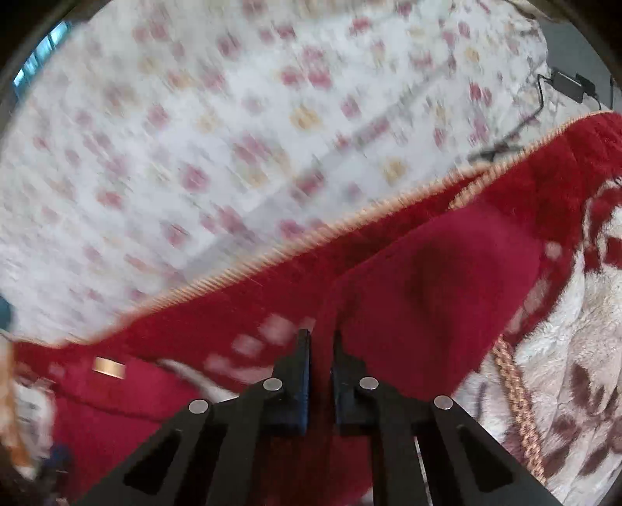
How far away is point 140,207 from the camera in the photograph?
208mm

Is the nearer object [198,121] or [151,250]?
[198,121]

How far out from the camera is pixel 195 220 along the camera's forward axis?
0.709 feet

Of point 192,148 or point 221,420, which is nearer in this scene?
point 221,420

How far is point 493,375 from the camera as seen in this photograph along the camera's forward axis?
115 mm

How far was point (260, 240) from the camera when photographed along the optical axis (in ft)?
0.761

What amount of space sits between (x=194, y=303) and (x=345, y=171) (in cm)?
20.8

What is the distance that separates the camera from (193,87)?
0.179 metres

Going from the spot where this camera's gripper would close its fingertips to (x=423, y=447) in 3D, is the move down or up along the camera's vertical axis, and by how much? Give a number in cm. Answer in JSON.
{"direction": "down", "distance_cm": 1.8}

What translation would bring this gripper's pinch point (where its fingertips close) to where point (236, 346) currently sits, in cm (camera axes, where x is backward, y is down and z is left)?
(-6.0, 2.3, 6.6)

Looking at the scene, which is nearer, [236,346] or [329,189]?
[236,346]

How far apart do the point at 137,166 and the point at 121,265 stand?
4.89 inches

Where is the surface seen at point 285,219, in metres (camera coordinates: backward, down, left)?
(-0.224, -0.054, 0.026)

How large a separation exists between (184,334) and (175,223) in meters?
0.116

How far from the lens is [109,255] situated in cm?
22.5

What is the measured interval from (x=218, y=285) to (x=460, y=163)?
0.959 ft

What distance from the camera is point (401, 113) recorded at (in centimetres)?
18.0

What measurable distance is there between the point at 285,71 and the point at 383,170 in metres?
0.146

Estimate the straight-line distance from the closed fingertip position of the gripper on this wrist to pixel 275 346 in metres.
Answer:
0.062

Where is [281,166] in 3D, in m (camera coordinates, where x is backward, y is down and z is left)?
(-0.200, -0.100, 0.029)

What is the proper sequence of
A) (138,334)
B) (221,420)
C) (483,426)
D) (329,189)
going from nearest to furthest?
(221,420) < (483,426) < (329,189) < (138,334)

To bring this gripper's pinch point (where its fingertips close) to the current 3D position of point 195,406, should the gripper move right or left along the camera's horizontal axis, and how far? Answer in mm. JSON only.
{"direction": "left", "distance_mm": 39}

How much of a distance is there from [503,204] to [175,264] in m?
0.318

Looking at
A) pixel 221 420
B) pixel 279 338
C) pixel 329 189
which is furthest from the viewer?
pixel 329 189

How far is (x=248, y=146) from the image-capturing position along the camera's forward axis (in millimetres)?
194

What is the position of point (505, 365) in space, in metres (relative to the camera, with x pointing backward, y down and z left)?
(-0.110, 0.058, -0.125)

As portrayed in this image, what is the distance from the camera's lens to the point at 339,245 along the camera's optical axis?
219 mm
